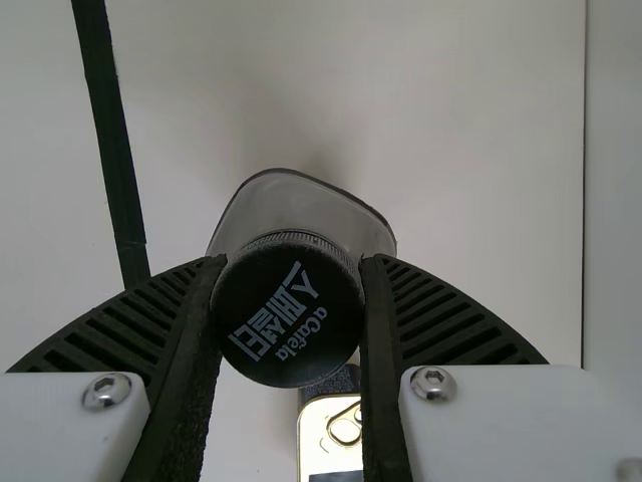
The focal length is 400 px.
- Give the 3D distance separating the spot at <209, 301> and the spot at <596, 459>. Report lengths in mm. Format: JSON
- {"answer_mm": 78}
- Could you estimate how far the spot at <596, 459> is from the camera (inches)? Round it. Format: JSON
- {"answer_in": 2}
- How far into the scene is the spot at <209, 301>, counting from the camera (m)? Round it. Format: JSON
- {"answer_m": 0.09}
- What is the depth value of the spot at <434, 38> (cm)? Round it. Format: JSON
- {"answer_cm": 25}
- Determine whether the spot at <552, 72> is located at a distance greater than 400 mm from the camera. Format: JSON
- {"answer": false}
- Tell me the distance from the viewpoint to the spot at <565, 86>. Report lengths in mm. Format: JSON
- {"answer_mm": 256}
